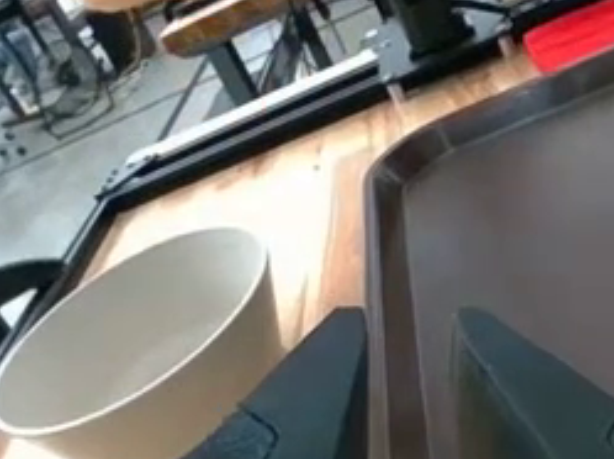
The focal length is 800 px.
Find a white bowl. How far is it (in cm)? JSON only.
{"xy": [151, 351], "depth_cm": 51.1}
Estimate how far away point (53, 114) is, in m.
5.210
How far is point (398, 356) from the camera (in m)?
0.396
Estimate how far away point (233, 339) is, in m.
0.386
